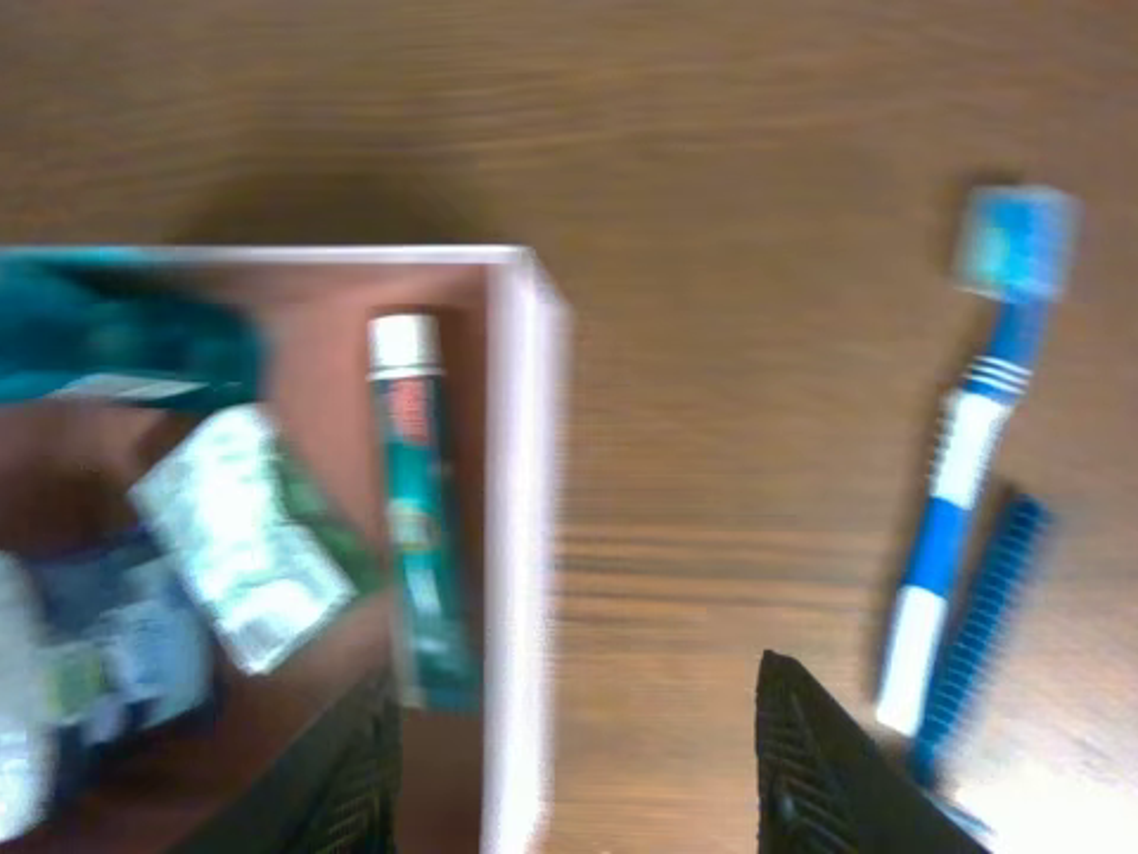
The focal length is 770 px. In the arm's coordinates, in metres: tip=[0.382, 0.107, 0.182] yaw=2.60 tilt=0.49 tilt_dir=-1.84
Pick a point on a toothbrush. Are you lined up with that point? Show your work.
Toothbrush: pixel (1020, 217)
Going straight down, the gripper lands at: (624, 540)
Gap right in the image ≈ 0.137 m
Gap up in the image ≈ 0.113 m
Image right, in the arm's axes = (cos(yaw), sin(yaw)) = (cos(2.60), sin(2.60)) = (-0.857, 0.516)
Image up, in the arm's axes = (-sin(yaw), cos(yaw)) = (-0.516, -0.857)
Move = gap right × image right + gap up × image up = 0.137 × (-0.857, 0.516) + 0.113 × (-0.516, -0.857) = (-0.176, -0.026) m
New position = tip + move = (0.382, 0.107) + (-0.176, -0.026) = (0.206, 0.081) m
Length of the move = √((-0.176)² + (-0.026)²) = 0.178 m
Lined up (within 0.02 m)? 0.178 ≥ 0.02, so no
